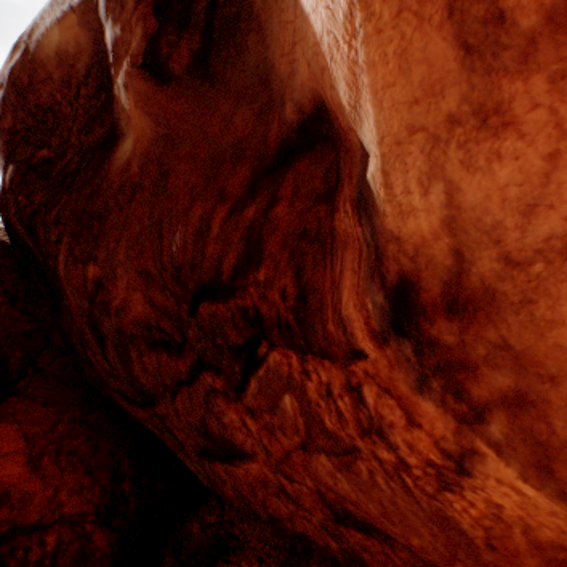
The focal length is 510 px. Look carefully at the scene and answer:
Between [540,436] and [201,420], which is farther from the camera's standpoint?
[201,420]

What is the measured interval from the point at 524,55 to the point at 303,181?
10.0 ft

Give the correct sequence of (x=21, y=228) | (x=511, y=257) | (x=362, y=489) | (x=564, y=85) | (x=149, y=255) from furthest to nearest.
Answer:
(x=21, y=228) → (x=149, y=255) → (x=362, y=489) → (x=511, y=257) → (x=564, y=85)

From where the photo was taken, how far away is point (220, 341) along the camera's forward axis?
6.55 m

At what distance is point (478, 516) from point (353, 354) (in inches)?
75.1

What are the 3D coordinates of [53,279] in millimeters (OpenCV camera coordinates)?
(-4966, -122, 12014)

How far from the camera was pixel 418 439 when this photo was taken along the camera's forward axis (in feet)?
15.0

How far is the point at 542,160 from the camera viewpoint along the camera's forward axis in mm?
2984

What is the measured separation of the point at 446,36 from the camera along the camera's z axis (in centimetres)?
324

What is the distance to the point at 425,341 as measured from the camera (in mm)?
4172

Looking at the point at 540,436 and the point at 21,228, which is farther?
the point at 21,228

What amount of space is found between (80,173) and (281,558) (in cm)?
751

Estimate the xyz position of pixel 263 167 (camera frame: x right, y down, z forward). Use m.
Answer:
(-0.21, -1.40, 6.15)

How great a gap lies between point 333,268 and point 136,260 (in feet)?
12.5

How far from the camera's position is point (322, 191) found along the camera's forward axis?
5.51 metres

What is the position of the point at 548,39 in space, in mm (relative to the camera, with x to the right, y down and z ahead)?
(1574, -1449, 2812)

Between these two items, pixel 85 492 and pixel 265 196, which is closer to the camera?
pixel 265 196

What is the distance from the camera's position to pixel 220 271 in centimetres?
621

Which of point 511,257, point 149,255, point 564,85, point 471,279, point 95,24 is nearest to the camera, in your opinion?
point 564,85

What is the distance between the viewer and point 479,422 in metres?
4.04

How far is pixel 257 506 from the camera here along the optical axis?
8426 mm

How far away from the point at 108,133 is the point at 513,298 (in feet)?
26.6

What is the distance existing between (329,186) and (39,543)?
8851mm
